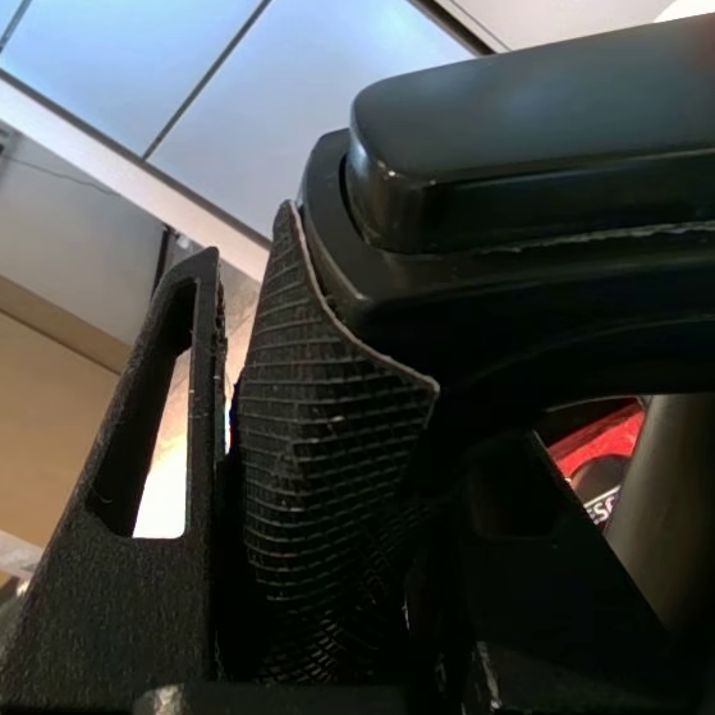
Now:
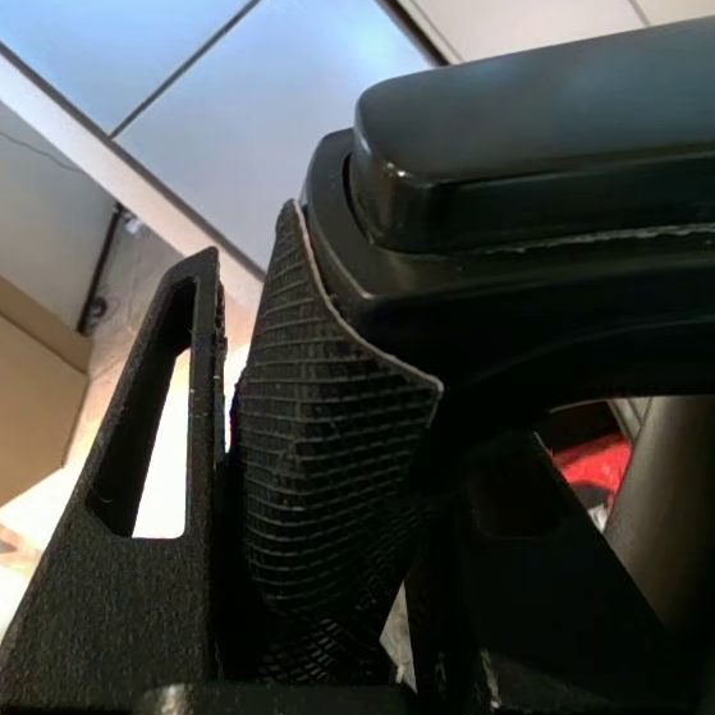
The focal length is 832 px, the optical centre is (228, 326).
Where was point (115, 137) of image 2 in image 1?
[148, 158]
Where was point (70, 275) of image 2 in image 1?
[131, 301]
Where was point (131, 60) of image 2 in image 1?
[152, 81]
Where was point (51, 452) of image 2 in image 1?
hidden
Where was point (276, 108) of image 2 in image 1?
[302, 105]
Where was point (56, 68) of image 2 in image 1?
[81, 100]
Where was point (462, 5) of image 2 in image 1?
out of view
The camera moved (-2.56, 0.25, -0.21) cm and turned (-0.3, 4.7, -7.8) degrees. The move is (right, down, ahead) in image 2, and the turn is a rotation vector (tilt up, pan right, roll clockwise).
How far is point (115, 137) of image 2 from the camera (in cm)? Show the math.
Same point in image 1: (148, 158)
Lens distortion: small
Without the rotation = (148, 158) rotated by (0.3, -4.7, 7.8) degrees = (103, 138)
Shift in x = 103 − 115 = -12 px
Pixels from centre = 103 − 228 = -125 px
Depth = (focal length × move right − pixels from centre × move ahead) ÷ shift = (832 × (-2.56) − (-125) × (-0.21)) ÷ (-12) = (-2129.92 − 26.25) ÷ (-12) = -2156.17 ÷ (-12) = 179.7 cm
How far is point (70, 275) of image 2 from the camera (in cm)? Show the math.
Same point in image 1: (131, 301)
Lens distortion: small
Without the rotation = (131, 301) rotated by (0.3, -4.7, 7.8) degrees = (66, 279)
Shift in x = 66 − 70 = -4 px, too small to triangulate
Estimated depth ≈ 390.1 cm
